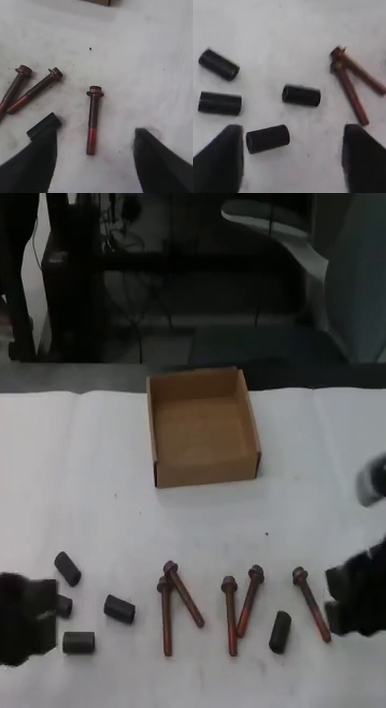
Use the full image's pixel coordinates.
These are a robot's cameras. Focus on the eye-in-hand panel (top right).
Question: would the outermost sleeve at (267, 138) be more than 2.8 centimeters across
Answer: no

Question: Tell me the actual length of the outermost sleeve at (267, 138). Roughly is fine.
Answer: 4 centimeters

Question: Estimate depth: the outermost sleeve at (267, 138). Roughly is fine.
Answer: 23 centimeters

